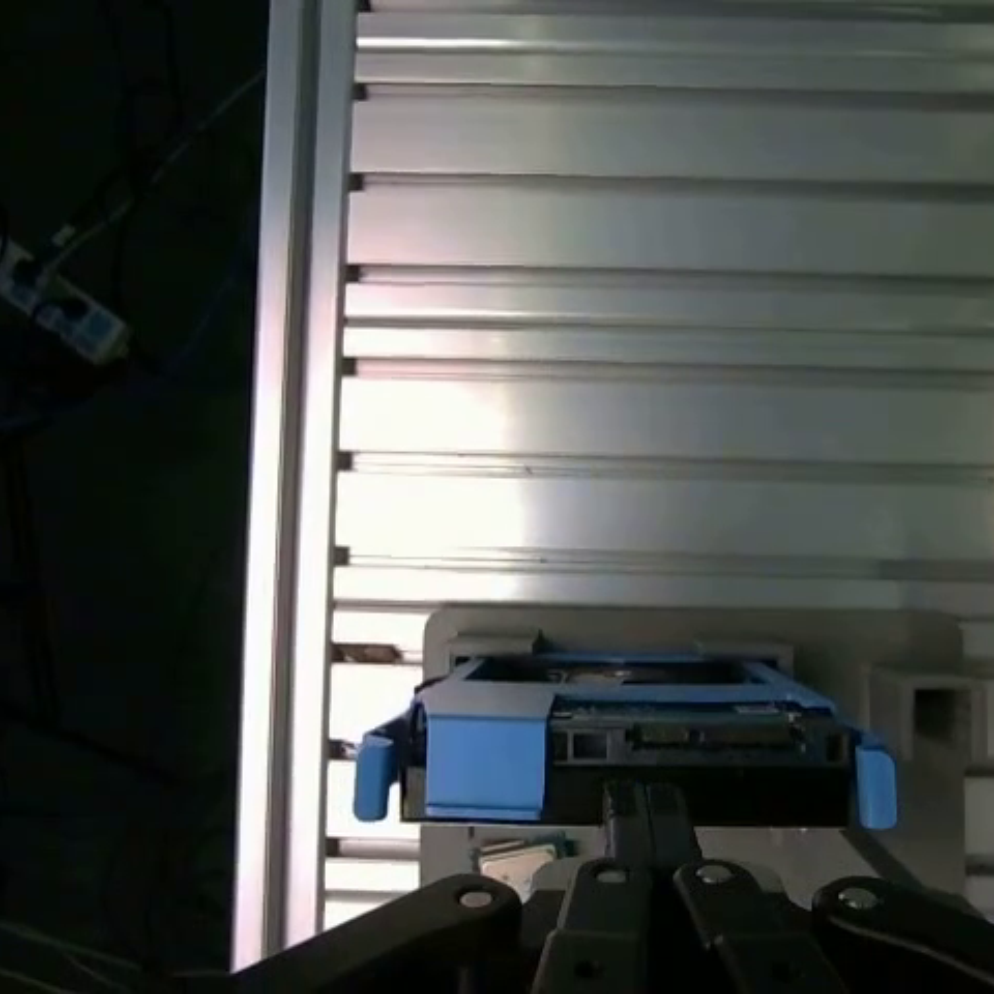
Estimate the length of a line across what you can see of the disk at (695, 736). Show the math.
Actual span ≈ 11.3 cm
Opposite edges: (366, 731), (877, 739)
Span in pixels = √((877 - 366)² + (739 - 731)²) = 511 px
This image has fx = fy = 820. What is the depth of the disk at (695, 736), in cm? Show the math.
Depth = focal length × actual span / span in pixels = 820 × 11.3 / 511 = 18.1 cm
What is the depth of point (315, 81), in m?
0.352
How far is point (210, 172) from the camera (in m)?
1.178
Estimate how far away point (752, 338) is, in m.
0.340
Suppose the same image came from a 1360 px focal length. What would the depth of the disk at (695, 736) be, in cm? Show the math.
Depth = focal length × actual span / span in pixels = 1360 × 11.3 / 511 = 30.1 cm
